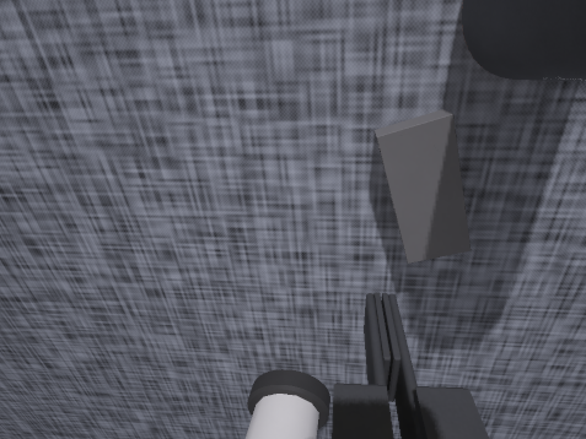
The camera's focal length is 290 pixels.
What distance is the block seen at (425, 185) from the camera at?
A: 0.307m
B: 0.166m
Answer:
B
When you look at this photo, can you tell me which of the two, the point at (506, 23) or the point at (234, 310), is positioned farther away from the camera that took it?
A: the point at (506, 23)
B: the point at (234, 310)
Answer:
B
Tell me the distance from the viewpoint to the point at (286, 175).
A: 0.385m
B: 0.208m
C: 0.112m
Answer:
B
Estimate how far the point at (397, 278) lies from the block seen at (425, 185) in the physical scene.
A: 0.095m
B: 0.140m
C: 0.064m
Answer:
A
